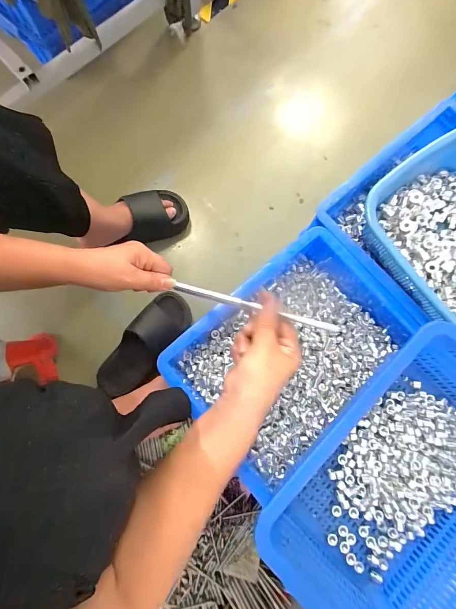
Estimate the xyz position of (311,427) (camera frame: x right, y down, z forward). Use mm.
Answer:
(114, 167, 441)

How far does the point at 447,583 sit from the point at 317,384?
242 mm

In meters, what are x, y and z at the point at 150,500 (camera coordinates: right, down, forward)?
(-0.075, 0.186, 0.307)

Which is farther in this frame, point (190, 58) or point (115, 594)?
point (190, 58)

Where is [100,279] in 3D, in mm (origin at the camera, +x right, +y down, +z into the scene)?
(-149, -30, 362)

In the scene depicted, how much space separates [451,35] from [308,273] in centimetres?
84.0

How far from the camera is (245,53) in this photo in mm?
855

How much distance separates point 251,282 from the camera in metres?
0.445

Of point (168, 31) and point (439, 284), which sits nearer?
point (439, 284)

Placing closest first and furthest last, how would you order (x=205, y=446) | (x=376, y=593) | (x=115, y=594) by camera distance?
(x=115, y=594) → (x=205, y=446) → (x=376, y=593)

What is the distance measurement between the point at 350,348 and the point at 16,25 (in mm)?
1016

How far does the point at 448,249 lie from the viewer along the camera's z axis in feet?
1.523

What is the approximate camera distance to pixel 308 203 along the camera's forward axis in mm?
809

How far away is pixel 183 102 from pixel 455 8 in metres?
0.754

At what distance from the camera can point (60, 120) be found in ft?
2.434

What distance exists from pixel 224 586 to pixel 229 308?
1.514 feet

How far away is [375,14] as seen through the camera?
0.870m

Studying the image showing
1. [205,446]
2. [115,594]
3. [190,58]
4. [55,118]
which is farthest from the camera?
[190,58]

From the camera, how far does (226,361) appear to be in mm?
465

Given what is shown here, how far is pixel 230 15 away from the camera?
0.884m

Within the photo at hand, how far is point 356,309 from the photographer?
48.6 centimetres

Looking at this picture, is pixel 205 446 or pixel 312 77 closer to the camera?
pixel 205 446

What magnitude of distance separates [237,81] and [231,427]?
91.1 centimetres
